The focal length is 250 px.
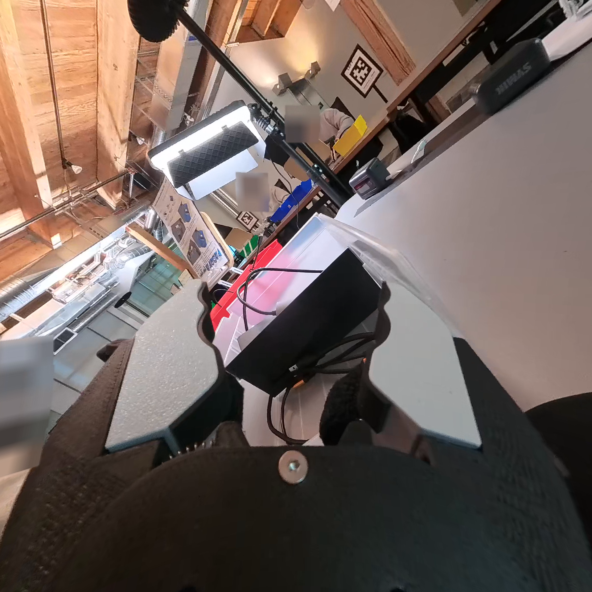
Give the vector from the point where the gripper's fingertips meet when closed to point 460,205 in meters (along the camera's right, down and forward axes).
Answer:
(0.189, -0.094, 0.140)

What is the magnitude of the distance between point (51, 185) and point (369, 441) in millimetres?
5324

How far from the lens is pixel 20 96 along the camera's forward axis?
2.156 m

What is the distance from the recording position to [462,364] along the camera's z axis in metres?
0.076

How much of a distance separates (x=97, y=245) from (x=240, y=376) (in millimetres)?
5096

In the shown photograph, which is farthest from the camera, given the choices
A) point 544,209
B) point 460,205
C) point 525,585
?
point 460,205

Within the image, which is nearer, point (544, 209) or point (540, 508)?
point (540, 508)

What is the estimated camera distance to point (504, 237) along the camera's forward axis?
20.4 cm

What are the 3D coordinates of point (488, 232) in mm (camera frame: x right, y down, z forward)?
(172, -56, 222)

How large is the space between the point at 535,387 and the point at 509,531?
117mm

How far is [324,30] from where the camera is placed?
195.52 inches

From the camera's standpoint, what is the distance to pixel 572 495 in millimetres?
85

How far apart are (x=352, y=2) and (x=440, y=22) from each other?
320.9 cm

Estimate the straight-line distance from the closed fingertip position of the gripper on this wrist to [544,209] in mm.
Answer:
208

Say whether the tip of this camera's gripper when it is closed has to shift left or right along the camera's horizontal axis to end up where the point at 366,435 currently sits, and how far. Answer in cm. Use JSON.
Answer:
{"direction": "right", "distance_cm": 1.7}

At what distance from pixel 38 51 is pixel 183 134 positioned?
3.457 meters

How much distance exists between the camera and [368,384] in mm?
70

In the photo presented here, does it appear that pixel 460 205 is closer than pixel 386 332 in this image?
No

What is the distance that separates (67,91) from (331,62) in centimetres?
384.9

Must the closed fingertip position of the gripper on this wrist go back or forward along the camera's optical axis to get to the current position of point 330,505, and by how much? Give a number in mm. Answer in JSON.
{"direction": "back", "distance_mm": 99}

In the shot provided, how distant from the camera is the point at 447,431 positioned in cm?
5.9

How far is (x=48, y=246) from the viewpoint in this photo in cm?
409.5

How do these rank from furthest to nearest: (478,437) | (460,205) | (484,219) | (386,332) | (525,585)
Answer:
(460,205) > (484,219) > (386,332) > (478,437) > (525,585)

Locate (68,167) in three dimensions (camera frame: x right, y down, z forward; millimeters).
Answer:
(-3353, -1893, 3662)

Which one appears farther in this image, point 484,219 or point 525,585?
point 484,219

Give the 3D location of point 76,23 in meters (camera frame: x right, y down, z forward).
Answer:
(-2.195, -2.715, 2.479)

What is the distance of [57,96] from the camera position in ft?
9.254
